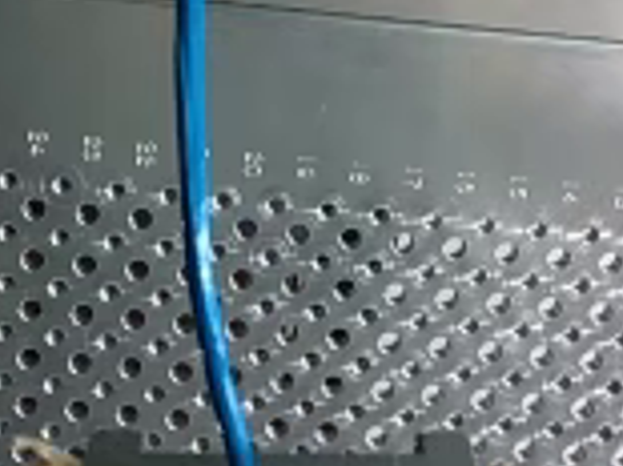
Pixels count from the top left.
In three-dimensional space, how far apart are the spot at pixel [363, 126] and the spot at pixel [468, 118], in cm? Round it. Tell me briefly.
Approximately 4 cm.
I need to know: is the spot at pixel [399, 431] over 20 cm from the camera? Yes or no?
Yes
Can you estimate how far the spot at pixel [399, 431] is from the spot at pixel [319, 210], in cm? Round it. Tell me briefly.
That's roughly 10 cm.
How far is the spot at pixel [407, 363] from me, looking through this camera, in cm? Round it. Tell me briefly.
48 cm from the camera.
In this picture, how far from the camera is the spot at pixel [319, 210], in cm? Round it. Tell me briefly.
46 cm.
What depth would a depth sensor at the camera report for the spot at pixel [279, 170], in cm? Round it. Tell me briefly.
It's 45 cm away.
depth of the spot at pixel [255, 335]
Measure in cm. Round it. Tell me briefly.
Close to 47 cm.
